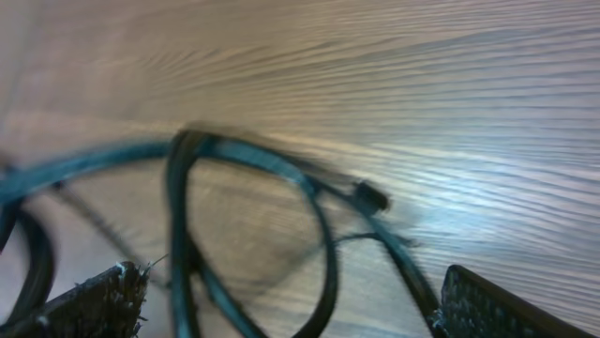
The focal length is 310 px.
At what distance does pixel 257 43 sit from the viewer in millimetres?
414

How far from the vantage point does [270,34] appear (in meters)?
0.406

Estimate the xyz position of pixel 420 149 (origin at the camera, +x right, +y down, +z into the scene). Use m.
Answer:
(0.117, -0.017, 0.289)

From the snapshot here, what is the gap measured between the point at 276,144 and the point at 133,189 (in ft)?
0.834

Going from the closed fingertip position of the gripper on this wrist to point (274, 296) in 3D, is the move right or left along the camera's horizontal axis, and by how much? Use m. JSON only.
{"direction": "left", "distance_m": 0.025}

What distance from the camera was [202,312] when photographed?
362mm

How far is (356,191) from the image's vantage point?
308 mm

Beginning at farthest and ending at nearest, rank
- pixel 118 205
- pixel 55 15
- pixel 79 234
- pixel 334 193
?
pixel 55 15
pixel 79 234
pixel 118 205
pixel 334 193

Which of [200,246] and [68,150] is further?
[68,150]

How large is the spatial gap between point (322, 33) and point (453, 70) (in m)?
0.160

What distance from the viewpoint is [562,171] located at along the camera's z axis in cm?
23.8

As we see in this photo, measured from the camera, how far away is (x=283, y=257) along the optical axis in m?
0.329

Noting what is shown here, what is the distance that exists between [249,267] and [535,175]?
28.8 centimetres

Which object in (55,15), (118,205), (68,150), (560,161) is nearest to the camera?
(560,161)

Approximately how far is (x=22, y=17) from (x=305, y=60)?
0.845 meters

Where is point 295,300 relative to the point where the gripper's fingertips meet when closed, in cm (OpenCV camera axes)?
(-0.2, 10.2, 21.8)

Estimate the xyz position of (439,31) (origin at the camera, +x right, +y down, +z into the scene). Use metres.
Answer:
(0.143, -0.138, 0.306)

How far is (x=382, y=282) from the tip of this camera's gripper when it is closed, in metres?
0.213

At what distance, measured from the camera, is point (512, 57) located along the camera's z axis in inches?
10.66

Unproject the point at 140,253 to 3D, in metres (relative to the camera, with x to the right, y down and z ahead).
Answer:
(-0.223, 0.121, 0.429)

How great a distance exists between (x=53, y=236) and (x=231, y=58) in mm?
450

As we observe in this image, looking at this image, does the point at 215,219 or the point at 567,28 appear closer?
the point at 567,28

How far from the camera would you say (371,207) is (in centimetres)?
29.8

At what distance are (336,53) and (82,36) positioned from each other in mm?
607

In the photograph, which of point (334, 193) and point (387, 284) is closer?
point (387, 284)

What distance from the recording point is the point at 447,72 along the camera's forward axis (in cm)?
29.3

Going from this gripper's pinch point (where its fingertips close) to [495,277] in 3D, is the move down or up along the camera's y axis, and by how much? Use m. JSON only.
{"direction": "down", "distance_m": 0.053}
